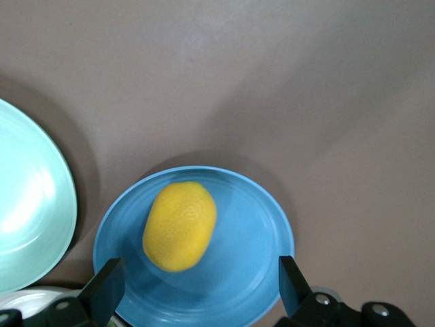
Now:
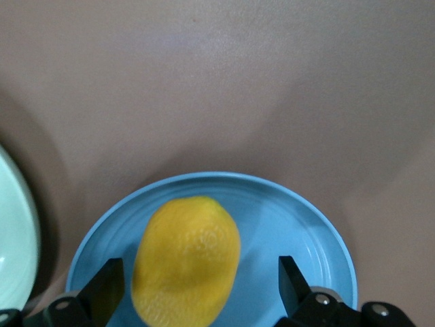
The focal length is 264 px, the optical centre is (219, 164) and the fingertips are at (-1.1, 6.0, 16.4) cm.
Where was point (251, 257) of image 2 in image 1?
[224, 225]
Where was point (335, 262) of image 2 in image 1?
[281, 231]
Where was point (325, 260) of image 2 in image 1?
[275, 230]
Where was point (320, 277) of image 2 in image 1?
[271, 243]
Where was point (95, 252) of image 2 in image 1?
[114, 219]
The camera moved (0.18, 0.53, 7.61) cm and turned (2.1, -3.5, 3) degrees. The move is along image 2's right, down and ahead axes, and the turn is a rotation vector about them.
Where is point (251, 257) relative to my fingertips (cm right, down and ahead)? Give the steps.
Match in image 1: (224, 225)
Lens distortion: small
Without the rotation = (224, 225) rotated by (-2.1, 3.5, -3) degrees = (244, 235)
Disparity in y = 235 − 257 = -22 px
Pixels from centre = 235 − 164 = 71 px
Depth = (focal length × move down − pixels from centre × move ahead) ÷ disparity = (264 × 0.53 − 71 × 7.61) ÷ (-22) = (139.92 − 540.31) ÷ (-22) = -400.39 ÷ (-22) = 18.2 cm
Right of the camera = (x − centre x) × depth ÷ focal length = (251 − 219) × 18.2 ÷ 264 = 2.2 cm
Down from the camera = (y − centre y) × depth ÷ focal length = (257 − 164) × 18.2 ÷ 264 = 6.4 cm
Offset = (right, down, depth) − fingertips = (2.2, 6.4, 18.2) − (-1.1, 6.0, 16.4) = (3.3, 0.4, 1.8) cm
Would closing now pinch that exact spot? no
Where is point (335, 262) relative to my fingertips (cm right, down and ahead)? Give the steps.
Match in image 1: (281, 231)
Lens distortion: small
Without the rotation = (281, 231) rotated by (-2.1, 3.5, -3) degrees = (303, 239)
Disparity in x = 303 − 335 = -32 px
Pixels from centre = 303 − 219 = 84 px
Depth = (focal length × move right − pixels from centre × move ahead) ÷ disparity = (264 × 0.18 − 84 × 7.61) ÷ (-32) = (47.52 − 639.24) ÷ (-32) = -591.72 ÷ (-32) = 18.5 cm
Right of the camera = (x − centre x) × depth ÷ focal length = (335 − 219) × 18.5 ÷ 264 = 8.1 cm
Down from the camera = (y − centre y) × depth ÷ focal length = (262 − 164) × 18.5 ÷ 264 = 6.9 cm
Offset = (right, down, depth) − fingertips = (8.1, 6.9, 18.5) − (-1.1, 6.0, 16.4) = (9.2, 0.9, 2.1) cm
Would closing now pinch that exact spot? no
